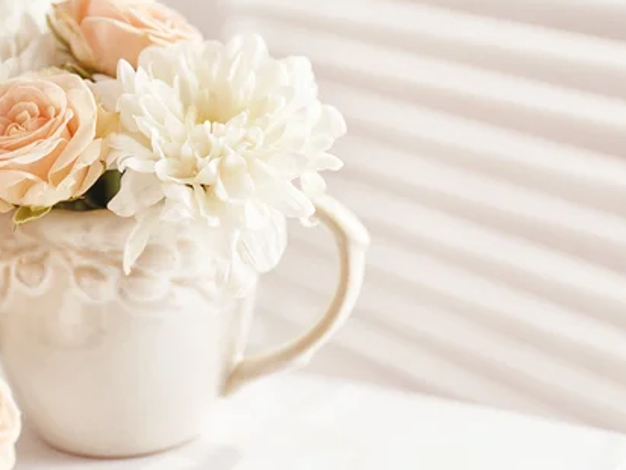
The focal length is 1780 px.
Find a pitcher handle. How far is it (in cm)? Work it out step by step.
Location: (335, 310)
Edge pixels: (229, 394), (361, 223)
Span in pixels = √((361 - 229)² + (394 - 223)²) = 216 px
Physical span ≈ 7.7 cm
Depth = focal length × physical span / span in pixels = 1780 × 7.7 / 216 = 63.5 cm
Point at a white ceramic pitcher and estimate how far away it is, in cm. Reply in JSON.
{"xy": [129, 328], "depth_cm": 60.3}
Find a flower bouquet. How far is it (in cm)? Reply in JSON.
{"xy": [108, 200], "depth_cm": 60.9}
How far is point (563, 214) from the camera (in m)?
0.71
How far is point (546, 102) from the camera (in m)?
0.70
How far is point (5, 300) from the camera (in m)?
0.61
